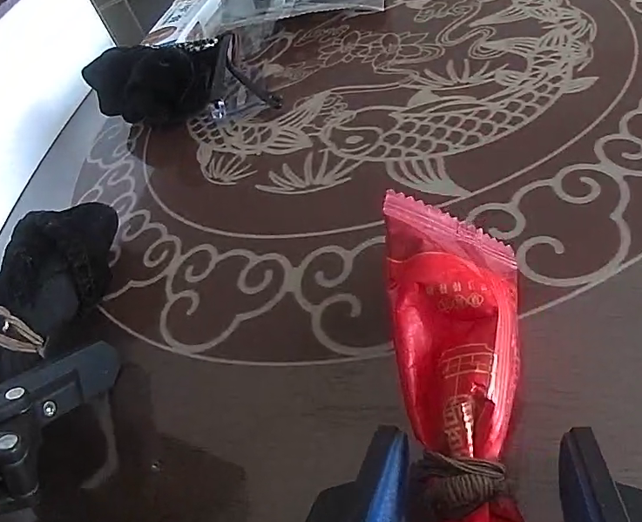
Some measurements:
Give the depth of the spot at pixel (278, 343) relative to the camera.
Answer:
17.3 centimeters
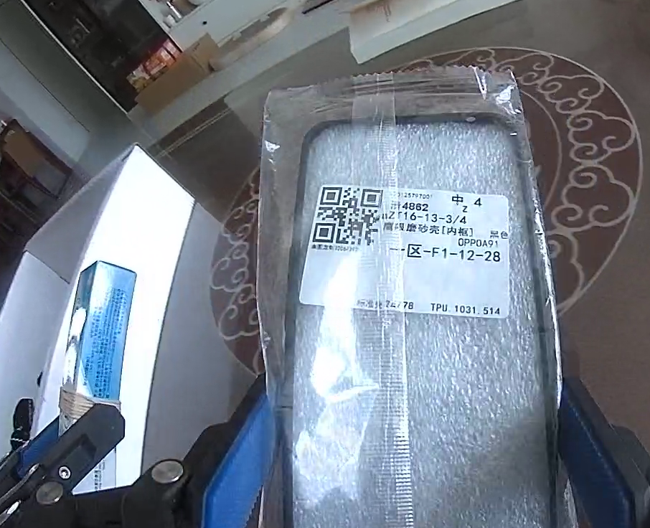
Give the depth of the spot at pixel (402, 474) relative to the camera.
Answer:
9.5 centimeters
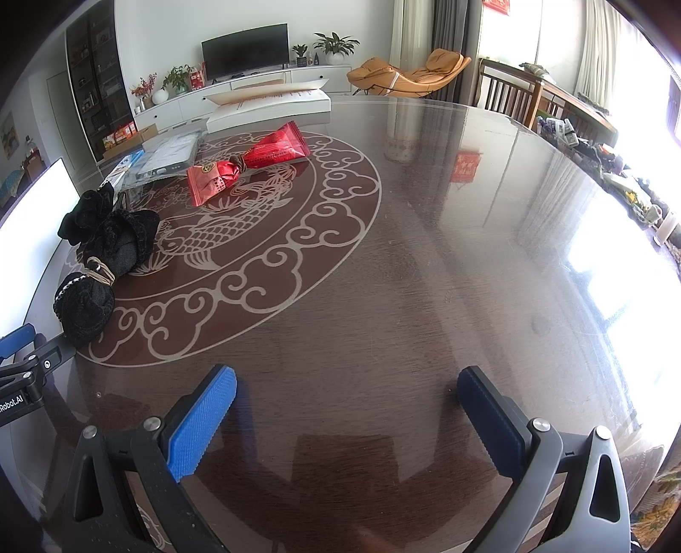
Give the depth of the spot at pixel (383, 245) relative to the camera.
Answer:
16.7 centimeters
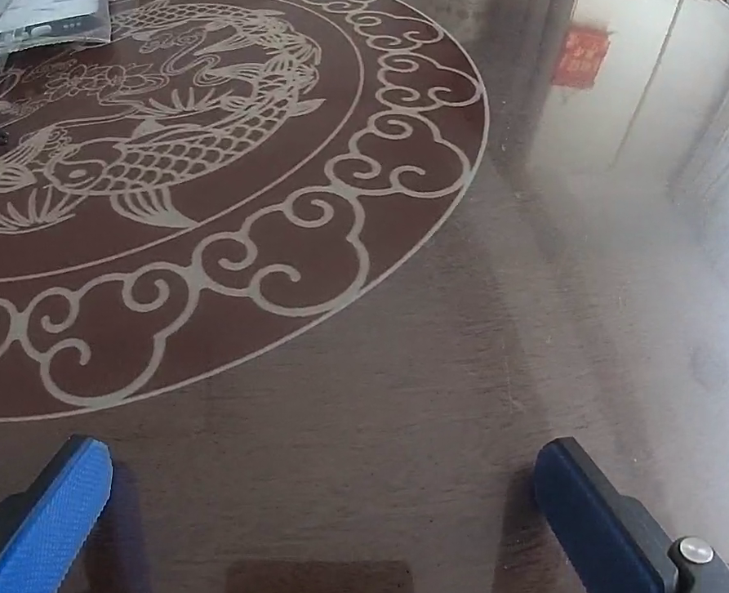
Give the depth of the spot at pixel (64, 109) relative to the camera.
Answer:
19.4 centimeters
